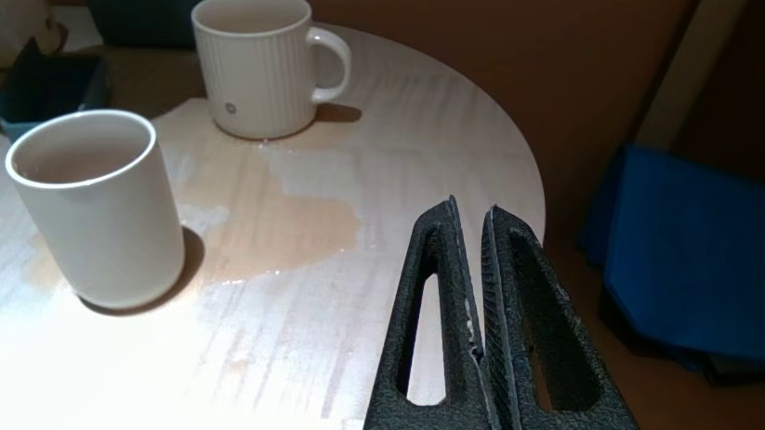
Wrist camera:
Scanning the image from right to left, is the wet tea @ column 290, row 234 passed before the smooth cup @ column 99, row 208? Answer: yes
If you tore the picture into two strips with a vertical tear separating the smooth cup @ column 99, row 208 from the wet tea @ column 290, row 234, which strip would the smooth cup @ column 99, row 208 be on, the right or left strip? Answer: left
